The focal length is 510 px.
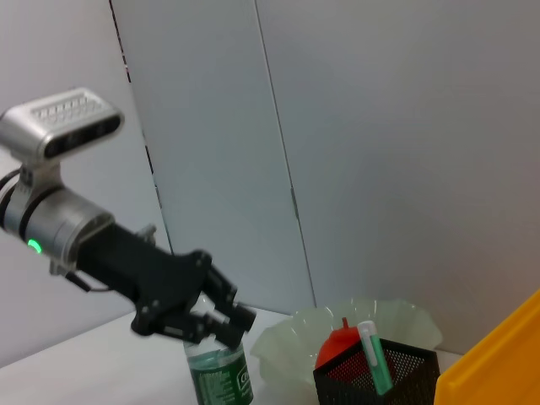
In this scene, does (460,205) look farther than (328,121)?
No

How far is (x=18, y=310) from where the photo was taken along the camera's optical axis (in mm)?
900

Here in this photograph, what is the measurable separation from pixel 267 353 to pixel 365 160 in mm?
262

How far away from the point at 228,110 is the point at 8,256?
460mm

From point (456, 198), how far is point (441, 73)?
0.437ft

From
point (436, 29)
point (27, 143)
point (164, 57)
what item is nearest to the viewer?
point (27, 143)

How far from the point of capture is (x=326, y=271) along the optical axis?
74.0cm

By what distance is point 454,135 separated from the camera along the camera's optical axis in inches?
21.20

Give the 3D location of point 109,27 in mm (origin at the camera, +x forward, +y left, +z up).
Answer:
(986, 318, 337)

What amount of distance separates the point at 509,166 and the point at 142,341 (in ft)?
2.07

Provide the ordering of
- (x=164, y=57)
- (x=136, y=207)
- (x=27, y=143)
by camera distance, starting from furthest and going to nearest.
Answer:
(x=136, y=207)
(x=164, y=57)
(x=27, y=143)

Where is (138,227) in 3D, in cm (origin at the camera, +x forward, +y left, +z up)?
(103.1, 27.5, -4.8)

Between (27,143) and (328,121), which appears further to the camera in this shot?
(328,121)

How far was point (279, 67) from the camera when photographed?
699 millimetres

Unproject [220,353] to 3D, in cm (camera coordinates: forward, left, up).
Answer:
(51.9, 5.6, -15.2)

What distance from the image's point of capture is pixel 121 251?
0.46 m

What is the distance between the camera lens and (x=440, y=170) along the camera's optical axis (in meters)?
0.56

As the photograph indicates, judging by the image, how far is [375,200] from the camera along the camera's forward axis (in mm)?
638

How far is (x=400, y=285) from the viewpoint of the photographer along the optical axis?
0.65 metres

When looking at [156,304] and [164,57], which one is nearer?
[156,304]

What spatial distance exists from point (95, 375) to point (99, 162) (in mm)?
406

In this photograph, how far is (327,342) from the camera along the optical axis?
565mm

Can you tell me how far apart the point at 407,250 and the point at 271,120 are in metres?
0.27
